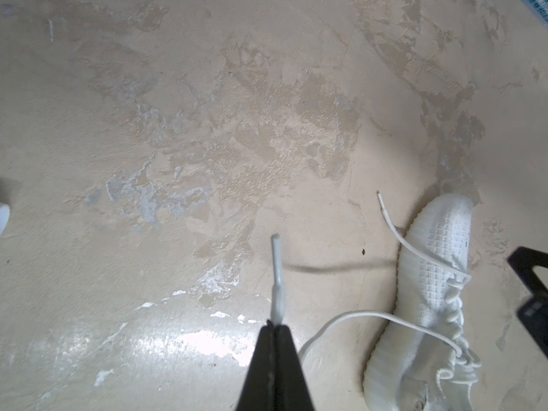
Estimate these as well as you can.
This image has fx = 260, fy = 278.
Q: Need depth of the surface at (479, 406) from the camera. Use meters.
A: It's about 0.402 m away.
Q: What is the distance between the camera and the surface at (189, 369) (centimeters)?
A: Roughly 21.0 cm from the viewpoint.
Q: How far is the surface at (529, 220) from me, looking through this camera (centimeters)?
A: The surface at (529, 220) sits about 41.2 cm away.
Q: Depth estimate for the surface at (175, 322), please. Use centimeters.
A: It's roughly 20.2 cm from the lens.
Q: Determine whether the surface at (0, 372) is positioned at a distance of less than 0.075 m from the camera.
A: No
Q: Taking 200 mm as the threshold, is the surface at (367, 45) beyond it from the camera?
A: Yes
